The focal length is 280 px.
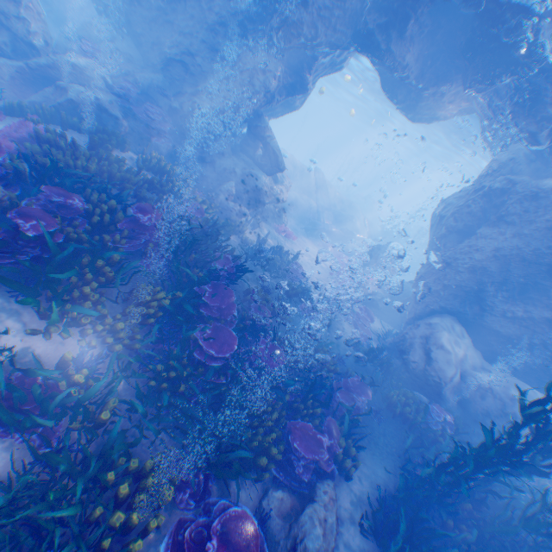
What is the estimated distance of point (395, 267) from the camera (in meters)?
18.0

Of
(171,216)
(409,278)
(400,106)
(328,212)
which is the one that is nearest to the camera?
(171,216)

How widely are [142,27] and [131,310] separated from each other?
1620 cm

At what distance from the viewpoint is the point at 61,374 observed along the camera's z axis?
512 centimetres

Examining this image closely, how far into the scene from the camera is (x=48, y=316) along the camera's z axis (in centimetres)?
512

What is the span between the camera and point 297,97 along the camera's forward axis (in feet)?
53.5

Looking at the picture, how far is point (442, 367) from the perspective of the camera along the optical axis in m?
10.2

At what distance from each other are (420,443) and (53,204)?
1226cm

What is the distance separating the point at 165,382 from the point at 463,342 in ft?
37.2

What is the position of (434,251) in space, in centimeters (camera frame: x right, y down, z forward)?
(851, -132, 1484)

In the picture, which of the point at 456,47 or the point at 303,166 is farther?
the point at 303,166

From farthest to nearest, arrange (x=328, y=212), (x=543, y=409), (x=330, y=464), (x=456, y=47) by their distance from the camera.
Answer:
(x=328, y=212), (x=456, y=47), (x=330, y=464), (x=543, y=409)

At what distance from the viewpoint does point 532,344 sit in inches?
423

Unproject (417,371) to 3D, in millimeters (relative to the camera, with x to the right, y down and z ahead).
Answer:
(5506, 3699, 10711)

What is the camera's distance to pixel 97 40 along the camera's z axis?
566 inches

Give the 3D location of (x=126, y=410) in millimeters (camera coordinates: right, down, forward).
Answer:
(-3005, 2694, 5543)

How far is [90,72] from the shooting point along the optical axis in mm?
12305

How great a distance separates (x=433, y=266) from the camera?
13.5m

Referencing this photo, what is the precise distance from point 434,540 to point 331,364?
16.3 ft

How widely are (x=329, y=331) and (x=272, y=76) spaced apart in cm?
1211

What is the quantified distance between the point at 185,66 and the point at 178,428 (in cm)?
1597

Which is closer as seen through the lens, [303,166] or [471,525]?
[471,525]

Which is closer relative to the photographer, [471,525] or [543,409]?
[543,409]
